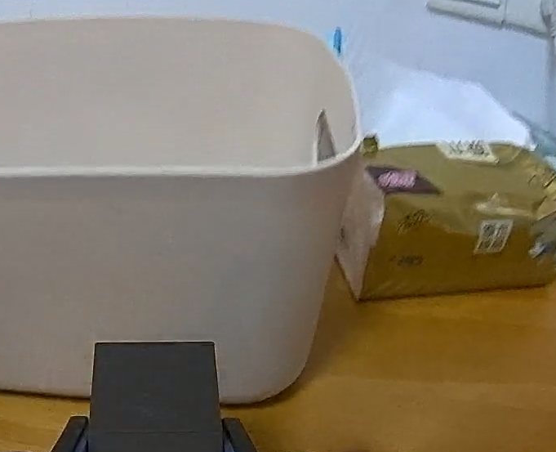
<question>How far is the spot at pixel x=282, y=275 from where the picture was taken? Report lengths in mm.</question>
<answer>about 205 mm</answer>
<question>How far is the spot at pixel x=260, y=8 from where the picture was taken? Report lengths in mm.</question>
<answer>about 602 mm</answer>
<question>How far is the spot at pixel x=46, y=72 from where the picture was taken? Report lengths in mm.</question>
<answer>about 352 mm</answer>
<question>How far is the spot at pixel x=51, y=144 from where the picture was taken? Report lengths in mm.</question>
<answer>about 375 mm</answer>
